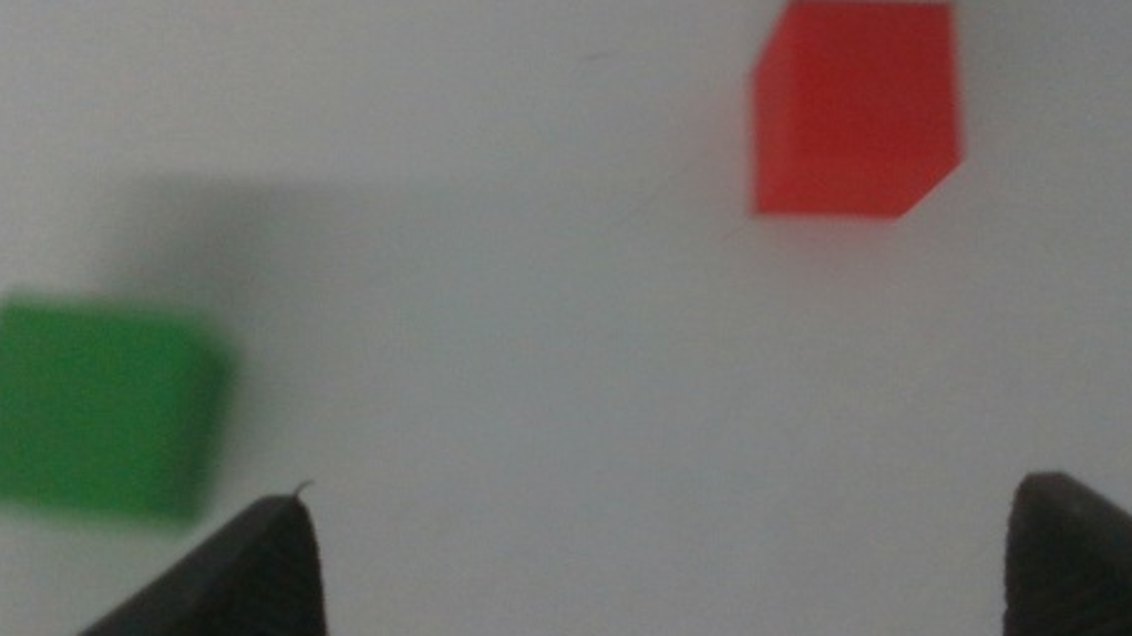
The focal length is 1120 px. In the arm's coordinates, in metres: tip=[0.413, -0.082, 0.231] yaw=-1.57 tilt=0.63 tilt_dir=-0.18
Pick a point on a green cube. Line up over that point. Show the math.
Green cube: at (80, 408)
Where the gripper would land: (565, 558)
Gap right in the image ≈ -0.121 m
Gap up in the image ≈ 0.041 m
Image right, in the arm's axes = (cos(yaw), sin(yaw)) = (cos(-1.57), sin(-1.57)) = (0.001, -1.000)
Image up, in the arm's axes = (-sin(yaw), cos(yaw)) = (1.000, 0.001)
Move = gap right · image right + gap up · image up = -0.121 · (0.001, -1.000) + 0.041 · (1.000, 0.001) = (0.041, 0.121) m
New position = tip + move = (0.413, -0.082) + (0.041, 0.121) = (0.454, 0.039) m
Length of the move = √(0.041² + 0.121²) = 0.128 m
Lined up before moving (within 0.02 m)? 0.128 ≥ 0.02, so no
